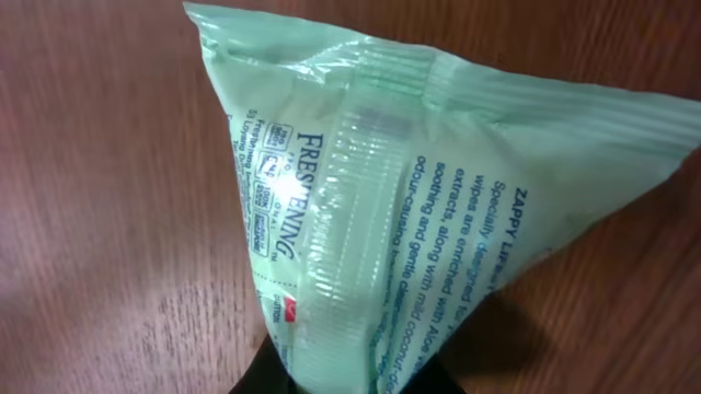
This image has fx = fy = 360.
The point at [428, 68] has a depth from the camera of 7.3 cm.
The direct distance between the point at [305, 184] and the point at [489, 336] works out to 8.2 cm.
Taking depth into account, the point at [588, 185] and the point at [188, 278] are 11.0 cm apart.
The z-distance from the camera to the point at [188, 278] is 11.1 cm.
Relative to the camera, the point at [253, 29] sits at a depth of 7.5 cm.
Depth-wise, of the point at [305, 184] and the point at [489, 336], the nearer is the point at [305, 184].
The point at [588, 185] sits 7.1 cm from the camera.
